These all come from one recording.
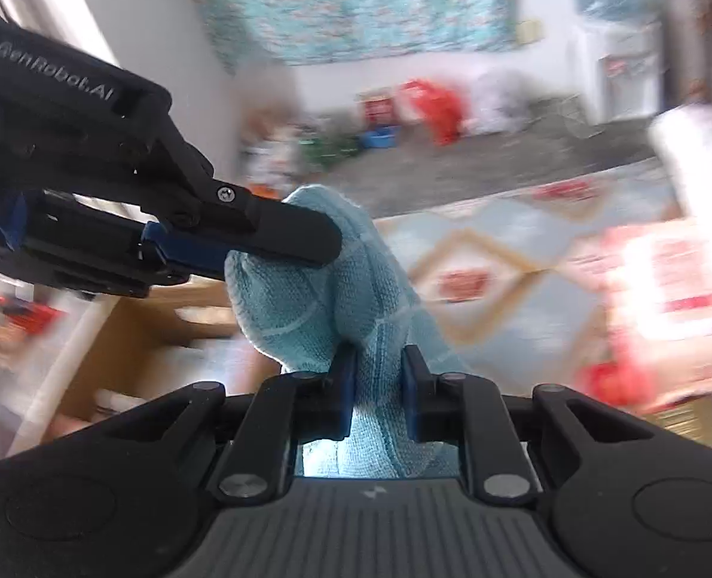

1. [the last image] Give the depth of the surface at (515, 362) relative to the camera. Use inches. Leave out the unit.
15.2
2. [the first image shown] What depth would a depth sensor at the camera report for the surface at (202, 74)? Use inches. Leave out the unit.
61.9
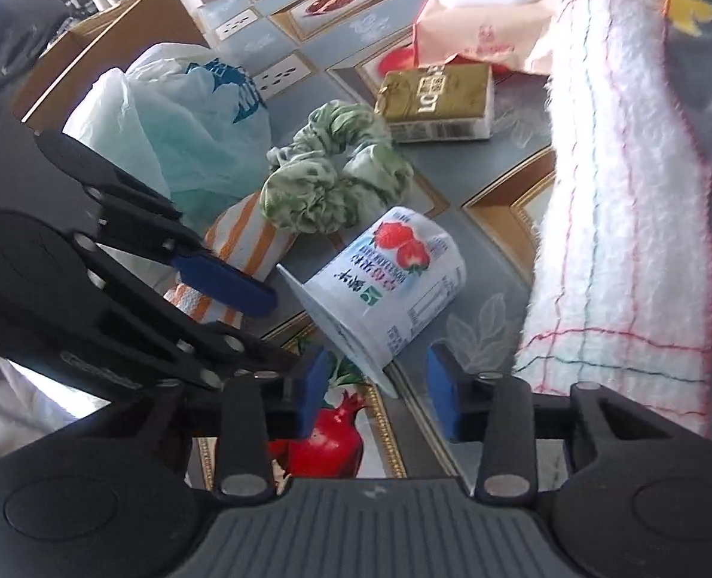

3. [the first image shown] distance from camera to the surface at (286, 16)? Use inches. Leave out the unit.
59.1
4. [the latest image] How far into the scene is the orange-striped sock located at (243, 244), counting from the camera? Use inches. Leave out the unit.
9.5
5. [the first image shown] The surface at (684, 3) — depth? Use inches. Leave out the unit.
36.5
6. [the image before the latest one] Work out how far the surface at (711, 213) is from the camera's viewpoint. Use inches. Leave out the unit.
12.3
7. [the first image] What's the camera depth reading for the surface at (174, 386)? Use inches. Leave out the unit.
18.4
